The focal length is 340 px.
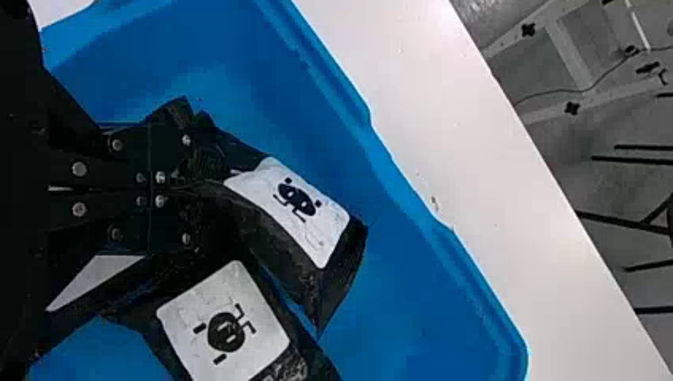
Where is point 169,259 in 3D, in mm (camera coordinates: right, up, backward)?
(-99, -42, -202)

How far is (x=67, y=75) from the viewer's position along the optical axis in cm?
16.7

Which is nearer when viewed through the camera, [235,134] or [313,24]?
[235,134]

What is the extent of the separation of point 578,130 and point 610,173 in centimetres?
28.2

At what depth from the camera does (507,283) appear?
0.332 metres

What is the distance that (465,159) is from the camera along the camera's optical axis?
323mm

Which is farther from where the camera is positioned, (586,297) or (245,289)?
(586,297)

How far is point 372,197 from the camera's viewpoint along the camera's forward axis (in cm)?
22.5

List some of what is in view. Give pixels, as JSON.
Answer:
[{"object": "black packet", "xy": [294, 207]}]

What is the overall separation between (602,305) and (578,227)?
0.308 ft

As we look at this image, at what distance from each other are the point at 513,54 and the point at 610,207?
0.863 m

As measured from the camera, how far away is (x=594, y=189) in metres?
1.564

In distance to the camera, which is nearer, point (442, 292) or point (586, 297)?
point (442, 292)

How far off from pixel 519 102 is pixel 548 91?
0.195 meters

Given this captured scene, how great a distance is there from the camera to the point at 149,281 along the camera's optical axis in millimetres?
202

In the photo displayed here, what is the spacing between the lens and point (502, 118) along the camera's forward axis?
344 mm

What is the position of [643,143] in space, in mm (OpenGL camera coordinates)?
(1559, 232, -1730)

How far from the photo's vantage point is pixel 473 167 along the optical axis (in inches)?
12.84
